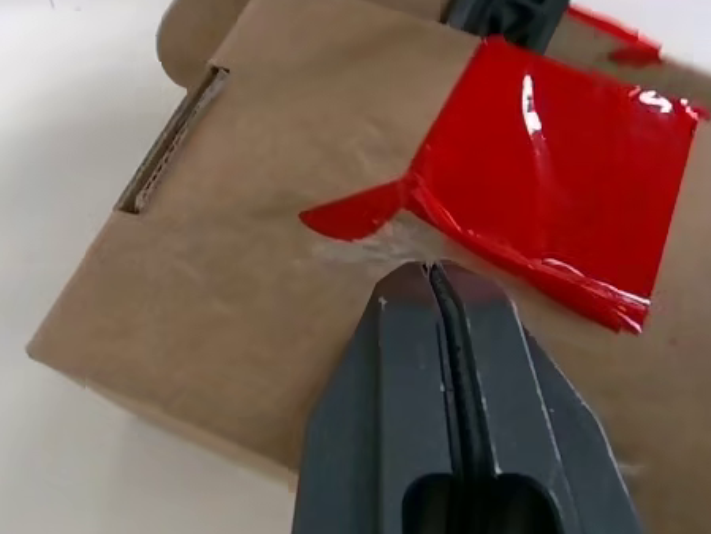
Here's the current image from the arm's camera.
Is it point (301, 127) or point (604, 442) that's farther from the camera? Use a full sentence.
From the camera's viewpoint, the farther of point (301, 127) and point (604, 442) is point (301, 127).
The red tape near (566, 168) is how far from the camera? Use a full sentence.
In camera coordinates, the red tape near (566, 168) has a depth of 11.0 cm.
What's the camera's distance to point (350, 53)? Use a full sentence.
The range from the camera to point (350, 53) is 12.2 cm.
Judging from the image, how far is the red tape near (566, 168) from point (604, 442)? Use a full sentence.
The real-world distance between the red tape near (566, 168) and point (604, 442) is approximately 6.0 cm.
